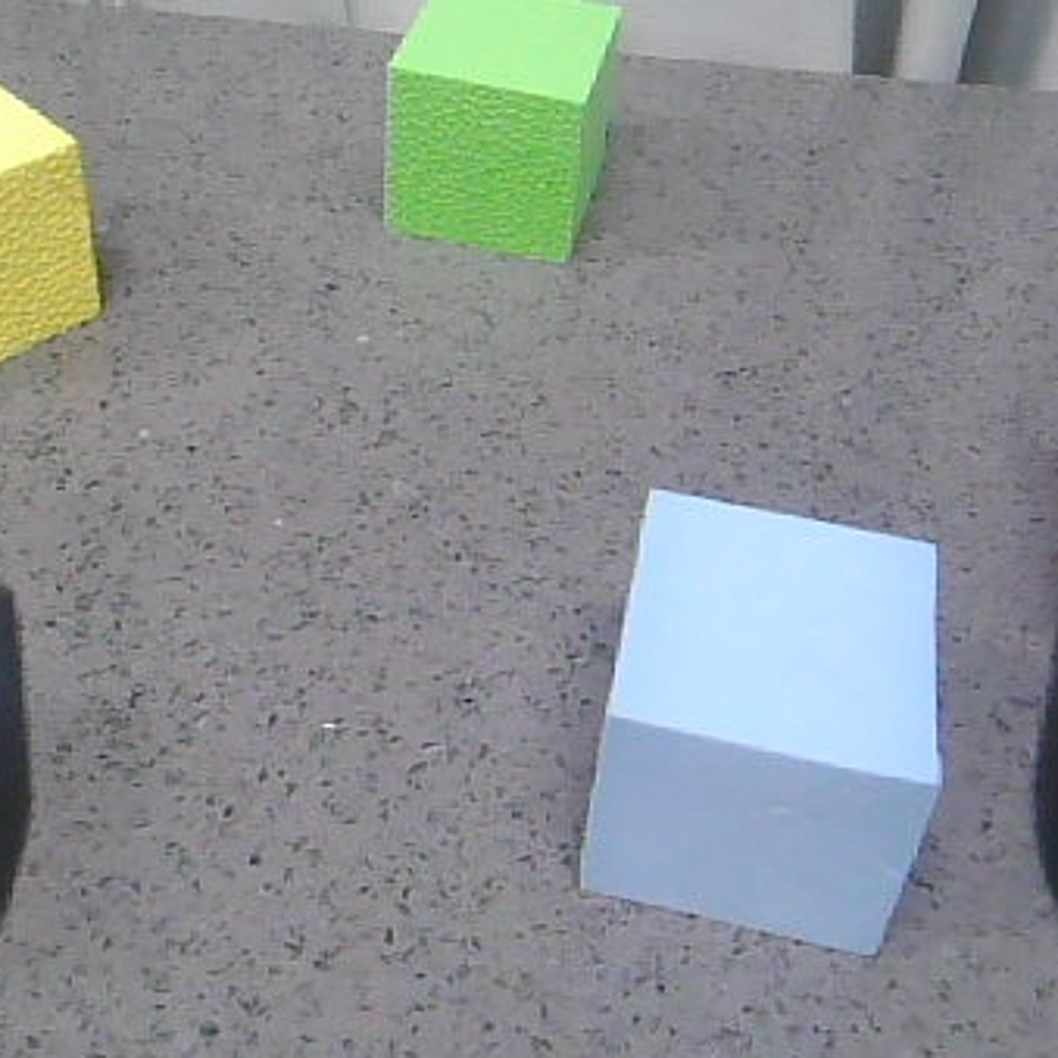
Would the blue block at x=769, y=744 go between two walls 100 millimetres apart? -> Yep
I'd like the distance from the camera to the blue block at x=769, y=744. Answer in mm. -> 279 millimetres.
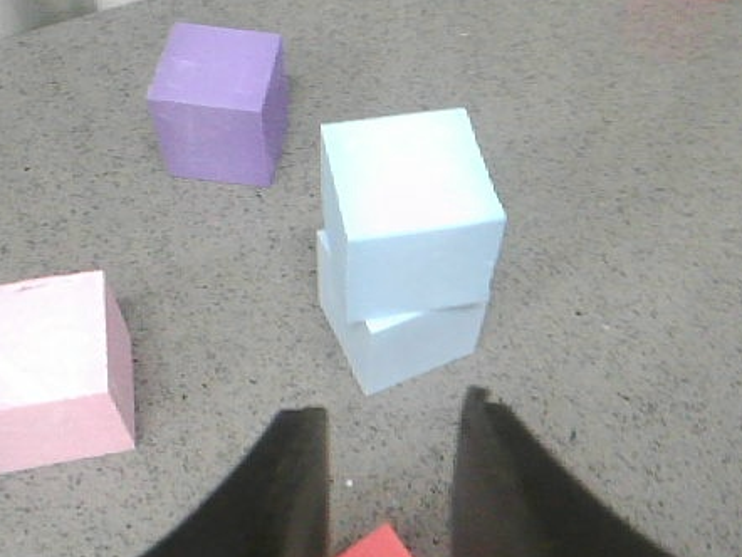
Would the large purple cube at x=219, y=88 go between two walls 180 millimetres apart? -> Yep
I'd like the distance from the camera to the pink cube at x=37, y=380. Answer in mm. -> 325 millimetres.
